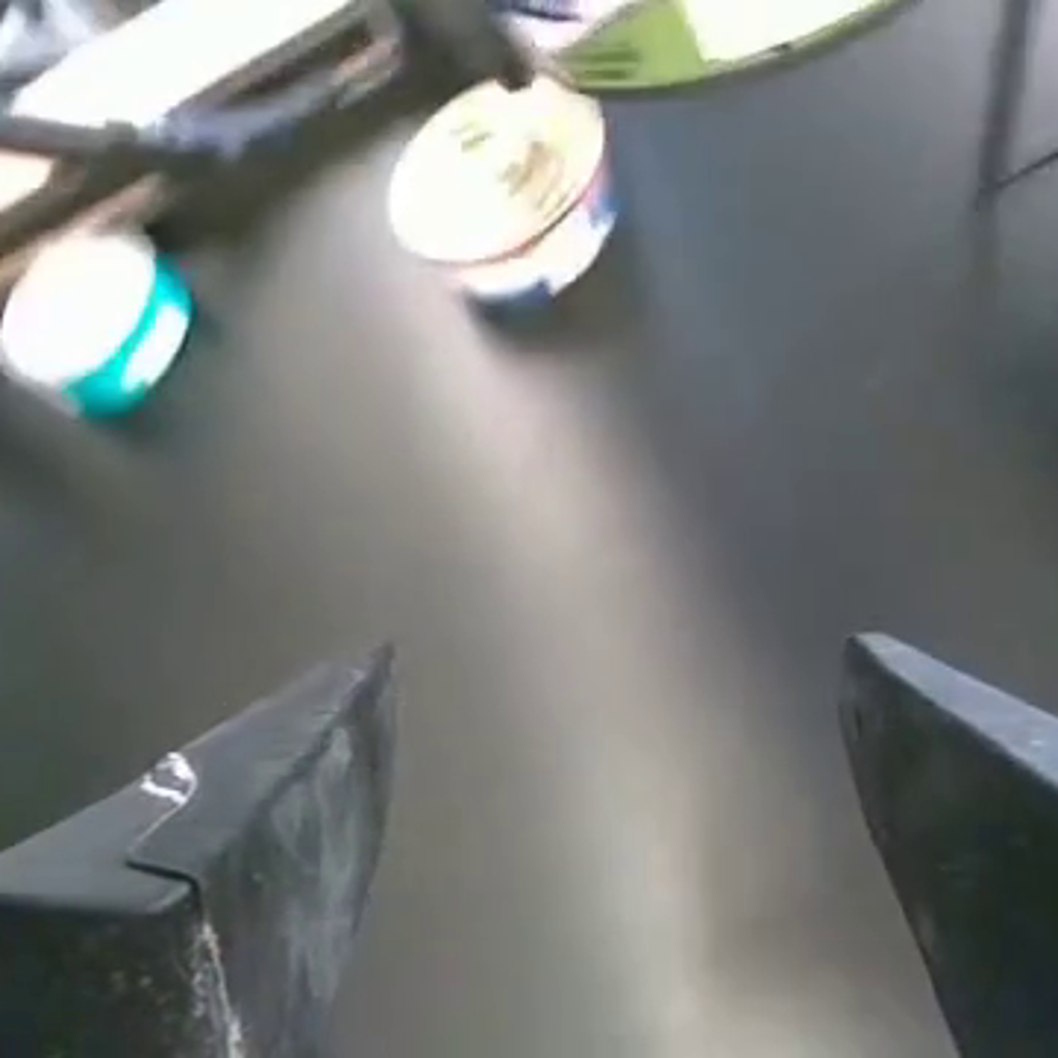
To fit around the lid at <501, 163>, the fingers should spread 0.091 meters.
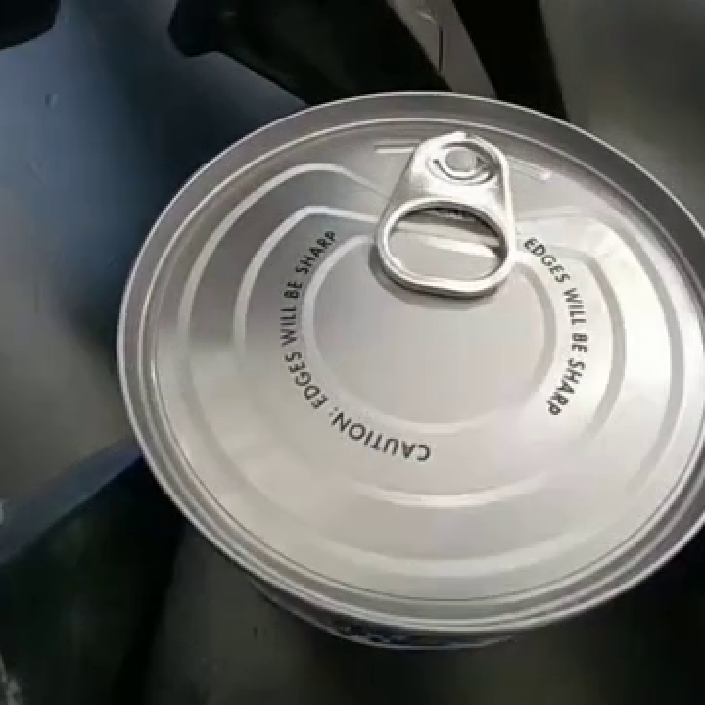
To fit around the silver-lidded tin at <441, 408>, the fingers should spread 0.082 meters.
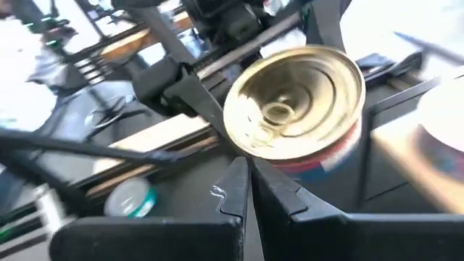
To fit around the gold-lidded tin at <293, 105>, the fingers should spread 0.089 meters.
